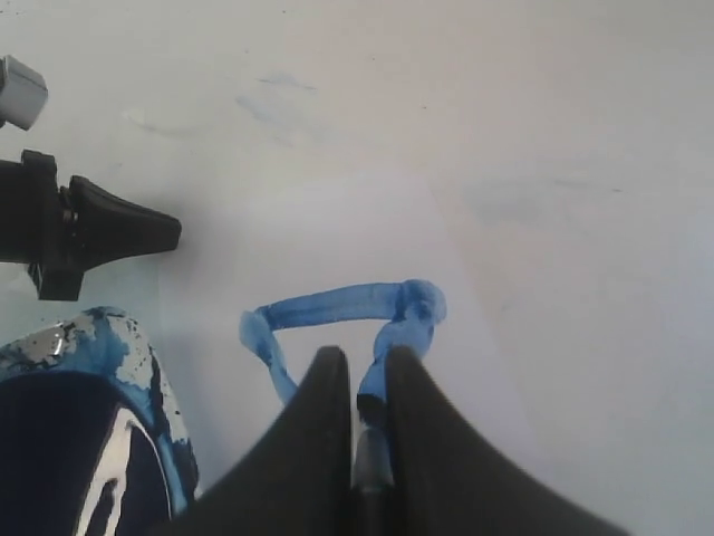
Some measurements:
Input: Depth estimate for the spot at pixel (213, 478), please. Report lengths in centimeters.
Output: Looks like 32.8 cm.
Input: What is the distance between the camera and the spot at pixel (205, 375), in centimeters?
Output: The camera is 36.2 cm from the spot at pixel (205, 375).
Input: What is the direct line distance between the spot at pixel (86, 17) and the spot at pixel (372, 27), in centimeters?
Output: It's about 30.8 cm.
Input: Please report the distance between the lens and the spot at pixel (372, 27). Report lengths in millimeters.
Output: I'd say 525 mm.
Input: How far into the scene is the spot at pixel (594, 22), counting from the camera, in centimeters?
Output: Somewhere near 49.2 cm.
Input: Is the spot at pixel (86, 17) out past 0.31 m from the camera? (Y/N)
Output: Y
